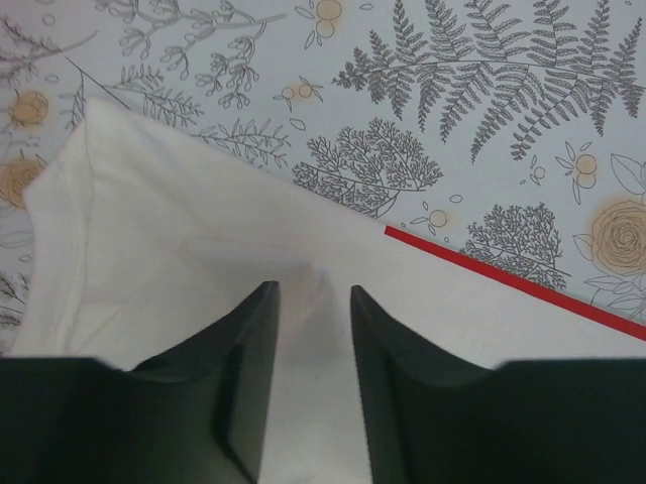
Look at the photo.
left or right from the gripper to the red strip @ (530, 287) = Right
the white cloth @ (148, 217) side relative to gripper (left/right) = Left
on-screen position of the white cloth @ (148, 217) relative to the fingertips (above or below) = Above
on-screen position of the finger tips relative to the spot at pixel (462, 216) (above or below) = Below
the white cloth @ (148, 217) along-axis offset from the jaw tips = 6.3 centimeters
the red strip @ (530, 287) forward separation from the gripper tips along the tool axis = 3.3 centimeters
